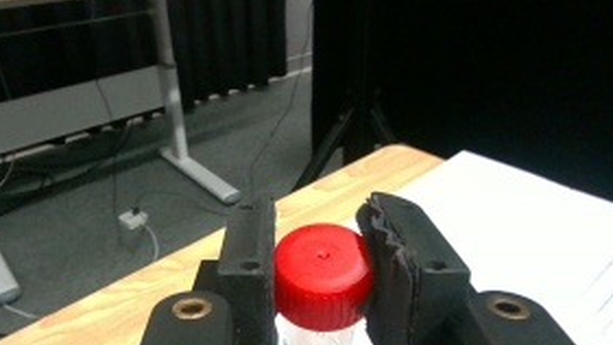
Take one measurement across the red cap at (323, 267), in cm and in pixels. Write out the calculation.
Real size ≈ 1.9 cm
Edge pixels: (323, 225), (323, 330)
Size in the image = 330 - 225 = 105 px
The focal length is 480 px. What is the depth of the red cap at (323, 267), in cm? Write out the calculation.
Distance from the camera = focal length · real size / size in the image = 480 · 1.9 / 105 = 8.7 cm
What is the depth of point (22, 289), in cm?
130.8
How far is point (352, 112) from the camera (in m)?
1.52
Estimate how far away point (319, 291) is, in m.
0.08
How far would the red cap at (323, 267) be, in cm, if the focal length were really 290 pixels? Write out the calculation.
Distance from the camera = focal length · real size / size in the image = 290 · 1.9 / 105 = 5.2 cm
